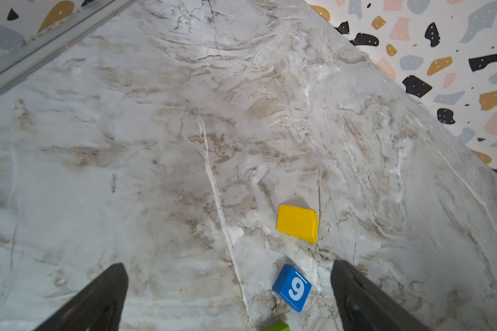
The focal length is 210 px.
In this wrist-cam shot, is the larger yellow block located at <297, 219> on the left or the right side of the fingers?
right
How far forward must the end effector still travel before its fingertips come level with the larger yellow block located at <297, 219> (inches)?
4.8
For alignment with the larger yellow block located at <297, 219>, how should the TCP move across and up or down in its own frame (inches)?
right 3.1, down 3.1
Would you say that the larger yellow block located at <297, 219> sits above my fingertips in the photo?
yes
